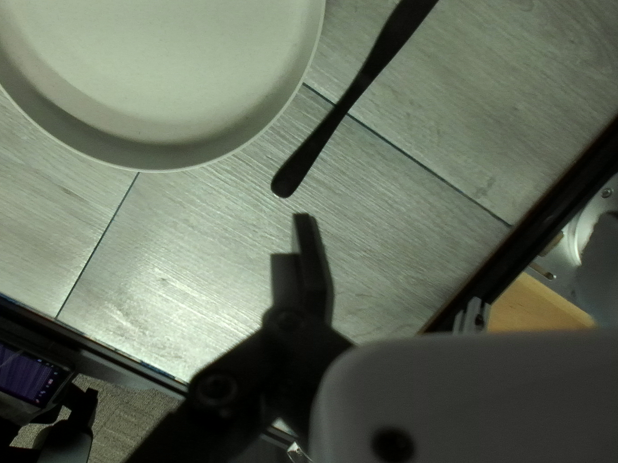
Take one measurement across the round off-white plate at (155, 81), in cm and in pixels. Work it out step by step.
Physical size: about 22.2 cm
Edge pixels: (0, 85), (299, 85)
Apparent size = 299 - 0 = 299 px
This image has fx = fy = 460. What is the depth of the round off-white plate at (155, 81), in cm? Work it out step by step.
Distance = focal length * physical size / apparent size = 460 * 22.2 / 299 = 34.2 cm
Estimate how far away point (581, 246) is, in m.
0.418
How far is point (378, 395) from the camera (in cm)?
7.4
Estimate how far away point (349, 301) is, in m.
0.447
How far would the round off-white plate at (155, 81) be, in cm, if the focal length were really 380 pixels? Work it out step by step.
Distance = focal length * physical size / apparent size = 380 * 22.2 / 299 = 28.2 cm
